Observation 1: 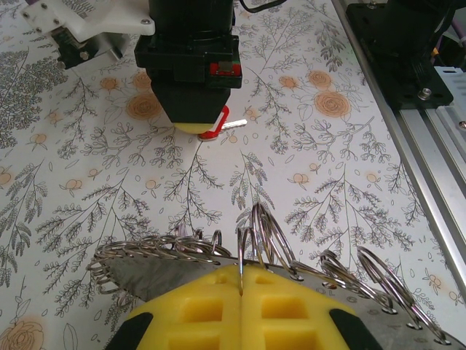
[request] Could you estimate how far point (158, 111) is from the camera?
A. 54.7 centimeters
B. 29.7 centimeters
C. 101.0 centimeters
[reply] B. 29.7 centimeters
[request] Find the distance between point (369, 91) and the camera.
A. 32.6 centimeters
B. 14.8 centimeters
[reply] A. 32.6 centimeters
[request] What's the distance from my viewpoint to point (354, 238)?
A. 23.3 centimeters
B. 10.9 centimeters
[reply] A. 23.3 centimeters
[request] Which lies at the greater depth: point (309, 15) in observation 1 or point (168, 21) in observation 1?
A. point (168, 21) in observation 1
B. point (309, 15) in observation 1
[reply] B. point (309, 15) in observation 1
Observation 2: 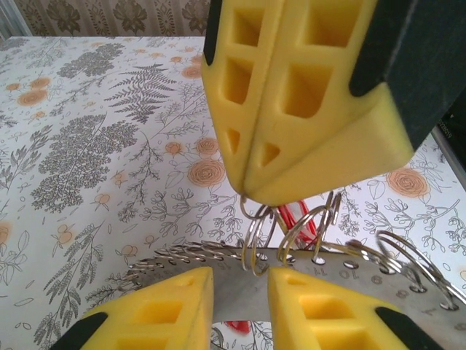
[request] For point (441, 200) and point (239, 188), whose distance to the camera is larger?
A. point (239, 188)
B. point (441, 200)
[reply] B. point (441, 200)
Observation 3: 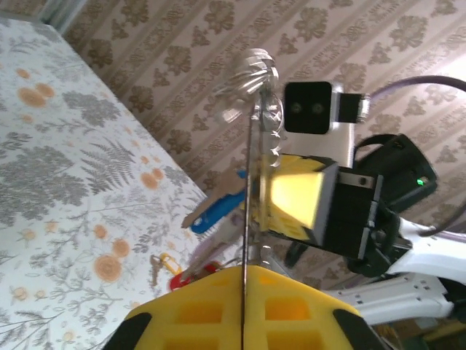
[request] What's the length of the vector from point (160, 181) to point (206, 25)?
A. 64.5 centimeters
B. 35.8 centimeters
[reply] B. 35.8 centimeters
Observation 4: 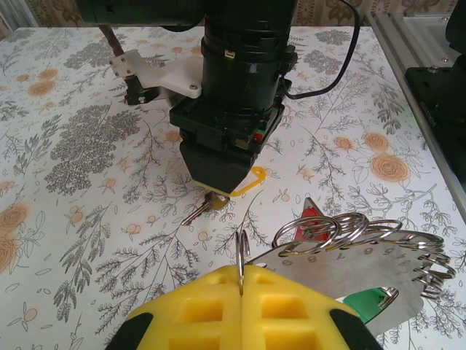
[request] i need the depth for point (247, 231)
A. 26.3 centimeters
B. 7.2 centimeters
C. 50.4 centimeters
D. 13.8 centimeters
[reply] A. 26.3 centimeters
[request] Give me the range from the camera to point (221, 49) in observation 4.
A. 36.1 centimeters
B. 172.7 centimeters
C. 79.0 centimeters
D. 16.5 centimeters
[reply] D. 16.5 centimeters
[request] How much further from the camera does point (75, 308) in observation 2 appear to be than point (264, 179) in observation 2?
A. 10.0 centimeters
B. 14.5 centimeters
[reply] B. 14.5 centimeters
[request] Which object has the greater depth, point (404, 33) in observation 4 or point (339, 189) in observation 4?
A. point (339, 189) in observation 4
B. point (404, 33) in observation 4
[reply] B. point (404, 33) in observation 4
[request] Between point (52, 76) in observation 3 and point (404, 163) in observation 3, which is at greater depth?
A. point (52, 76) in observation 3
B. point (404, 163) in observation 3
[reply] A. point (52, 76) in observation 3
